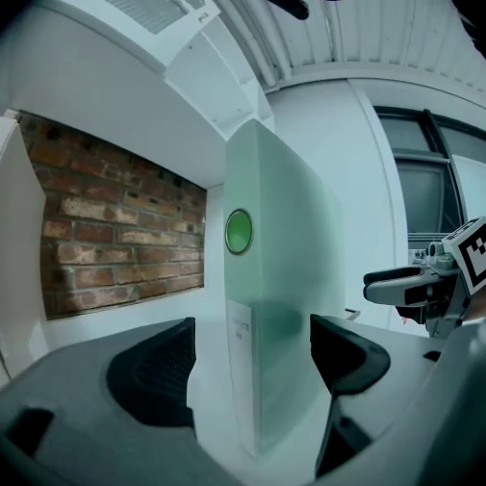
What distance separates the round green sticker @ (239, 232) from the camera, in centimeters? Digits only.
7.8
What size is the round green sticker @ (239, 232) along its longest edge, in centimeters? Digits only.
2.5
